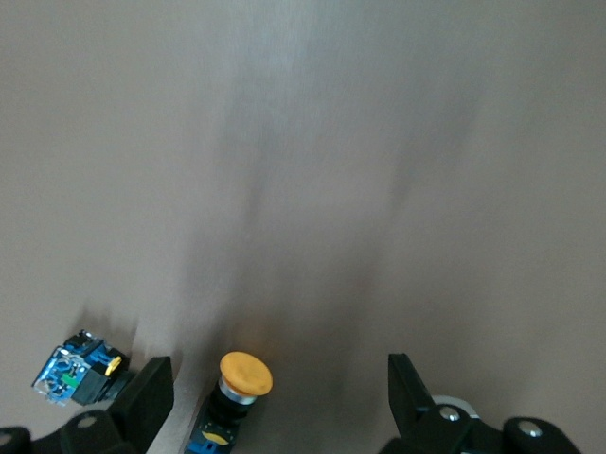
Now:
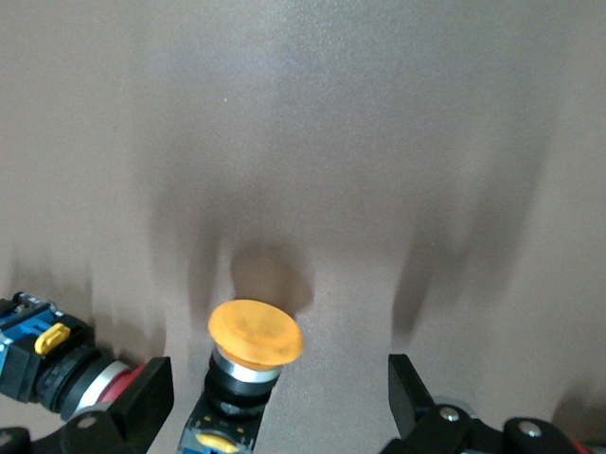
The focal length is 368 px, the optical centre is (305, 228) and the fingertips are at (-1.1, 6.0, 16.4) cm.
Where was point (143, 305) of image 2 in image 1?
[169, 346]
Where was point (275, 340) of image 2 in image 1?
[259, 380]
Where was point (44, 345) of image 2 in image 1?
[111, 371]
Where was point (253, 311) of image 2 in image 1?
[245, 361]
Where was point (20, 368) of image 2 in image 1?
[92, 384]
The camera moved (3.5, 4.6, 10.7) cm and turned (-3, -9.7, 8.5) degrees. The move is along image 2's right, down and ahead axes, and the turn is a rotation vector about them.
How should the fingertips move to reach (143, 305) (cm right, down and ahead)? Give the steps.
In image 1: (169, 346)
Lens distortion: small
Corrected for the turn = (169, 346) rotated by (3, 9.7, -8.5) degrees = (254, 334)
Parallax in x = 254 − 143 = 111 px
Pixels from centre = 254 − 305 = -51 px
Depth = (focal length × move right − pixels from centre × move ahead) / parallax = (368 × 3.5 − (-51) × 10.7) / 111 = (1288 − (-545.7)) / 111 = 1833.7 / 111 = 16.5 cm
Right of the camera = (x − centre x) × depth / focal length = (143 − 305) × 16.5 / 368 = -7.3 cm
Down from the camera = (y − centre y) × depth / focal length = (305 − 228) × 16.5 / 368 = 3.5 cm
From the fingertips = (right, down, depth) − fingertips = (-7.3, 3.5, 16.5) − (-1.1, 6.0, 16.4) = (-6.2, -2.5, 0.1) cm
If I closed now, would that point be between the fingertips? no
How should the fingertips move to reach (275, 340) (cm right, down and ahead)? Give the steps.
In image 1: (259, 380)
Lens distortion: small
Corrected for the turn = (259, 380) rotated by (3, 9.7, -8.5) degrees = (343, 358)
Parallax in x = 343 − 275 = 68 px
Pixels from centre = 343 − 305 = 38 px
Depth = (focal length × move right − pixels from centre × move ahead) / parallax = (368 × 3.5 − 38 × 10.7) / 68 = (1288 − 406.6) / 68 = 881.4 / 68 = 13.0 cm
Right of the camera = (x − centre x) × depth / focal length = (275 − 305) × 13.0 / 368 = -1.1 cm
Down from the camera = (y − centre y) × depth / focal length = (340 − 228) × 13.0 / 368 = 4.0 cm
From the fingertips = (right, down, depth) − fingertips = (-1.1, 4.0, 13.0) − (-1.1, 6.0, 16.4) = (0.0, -2.0, -3.4) cm
If I closed now, would that point be between the fingertips? no
